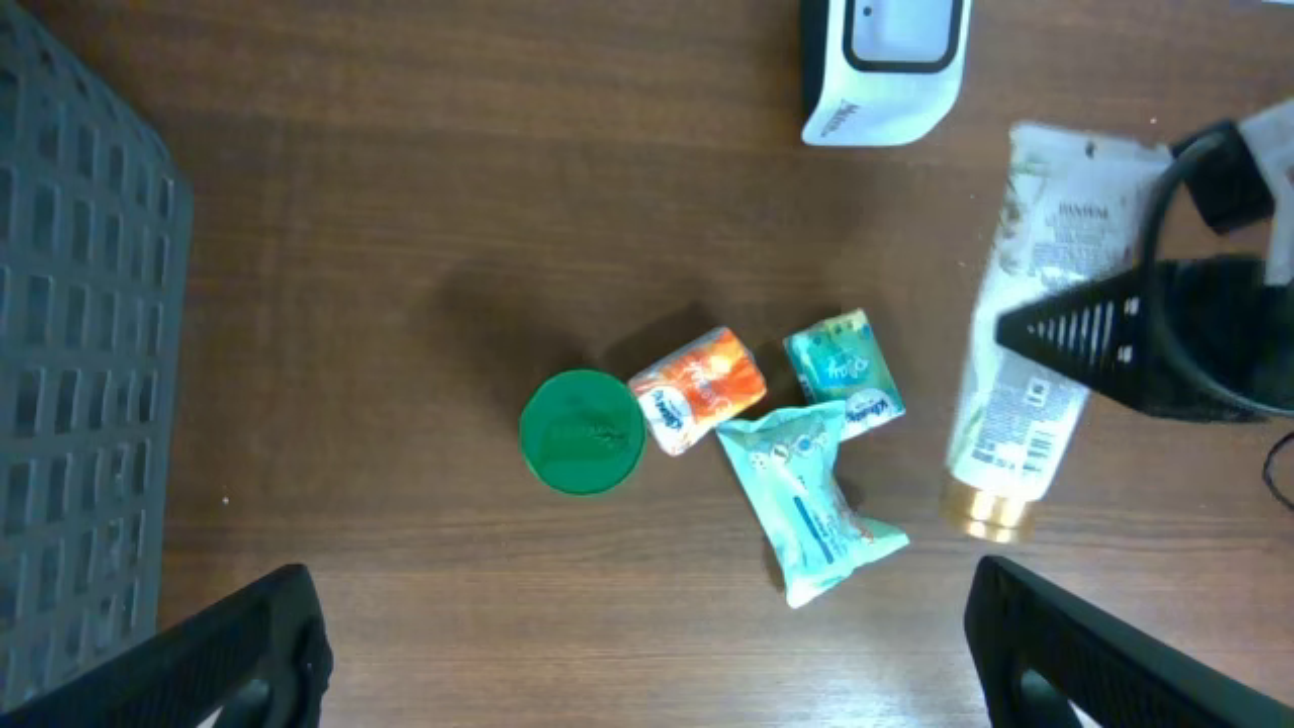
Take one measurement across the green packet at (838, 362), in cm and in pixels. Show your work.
True span ≈ 7.5 cm
Opposite edges: (821, 322), (867, 430)
Span in the image = sqrt((867 - 821)^2 + (430 - 322)^2) = 117 px
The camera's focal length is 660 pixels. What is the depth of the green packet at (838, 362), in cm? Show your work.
Depth = focal length * true span / span in the image = 660 * 7.5 / 117 = 42.3 cm
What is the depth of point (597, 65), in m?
0.435
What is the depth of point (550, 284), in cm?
42.5
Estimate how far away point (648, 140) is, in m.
0.437
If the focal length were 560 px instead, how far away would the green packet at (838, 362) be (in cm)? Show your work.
Depth = focal length * true span / span in the image = 560 * 7.5 / 117 = 35.9 cm
